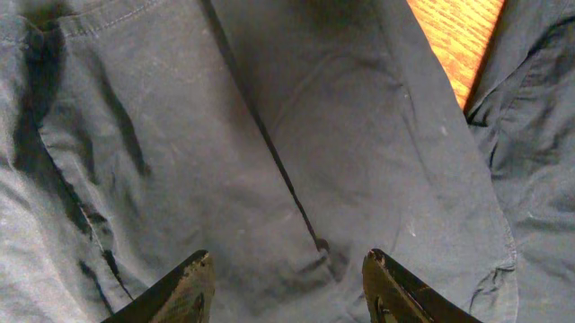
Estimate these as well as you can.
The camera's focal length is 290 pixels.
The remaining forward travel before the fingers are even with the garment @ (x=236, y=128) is 11.8 cm.
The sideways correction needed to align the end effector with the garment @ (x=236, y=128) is 3.6 cm to the left.
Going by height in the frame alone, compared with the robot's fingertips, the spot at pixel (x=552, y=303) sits lower.
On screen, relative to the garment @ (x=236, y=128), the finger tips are lower.
